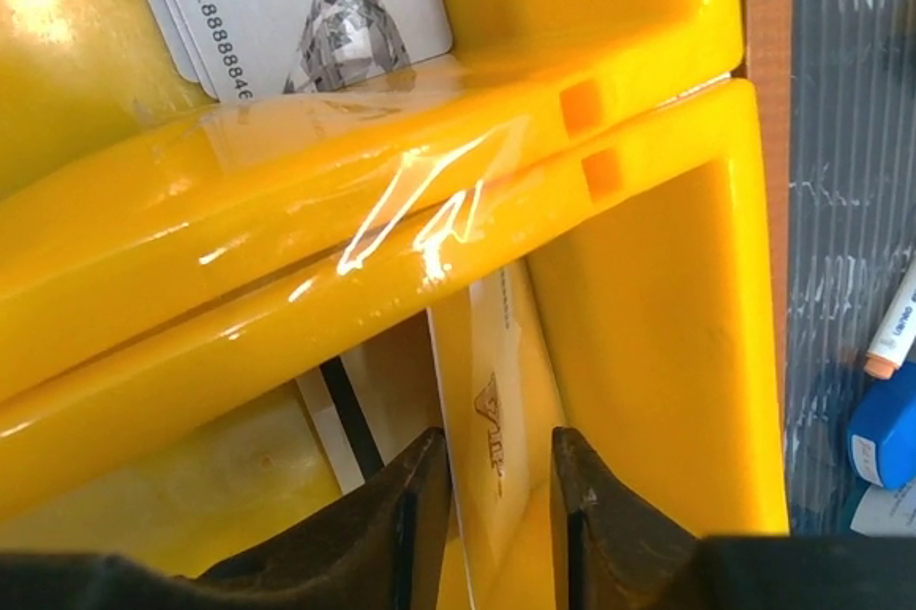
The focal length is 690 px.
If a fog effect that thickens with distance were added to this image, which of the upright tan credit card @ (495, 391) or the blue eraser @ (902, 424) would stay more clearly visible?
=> the upright tan credit card
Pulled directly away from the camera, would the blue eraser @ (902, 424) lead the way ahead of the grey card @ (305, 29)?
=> yes
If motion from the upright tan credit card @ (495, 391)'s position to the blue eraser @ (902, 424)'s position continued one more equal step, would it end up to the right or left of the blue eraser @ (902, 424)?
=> right
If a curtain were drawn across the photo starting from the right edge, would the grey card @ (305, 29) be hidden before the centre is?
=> no
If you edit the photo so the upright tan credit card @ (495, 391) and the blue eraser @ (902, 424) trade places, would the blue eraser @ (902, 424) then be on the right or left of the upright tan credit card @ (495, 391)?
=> left
